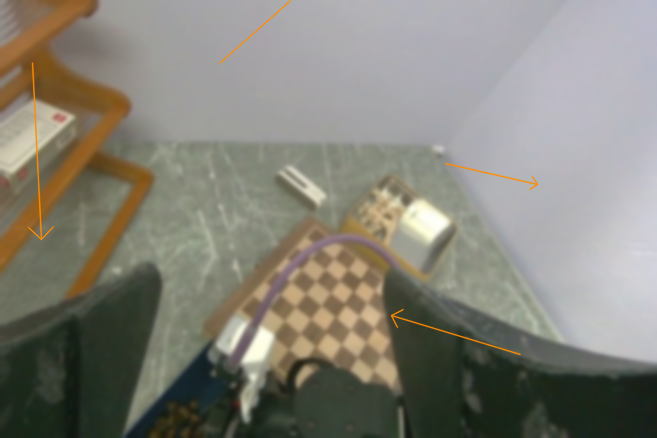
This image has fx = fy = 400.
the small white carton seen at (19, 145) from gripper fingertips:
16 inches
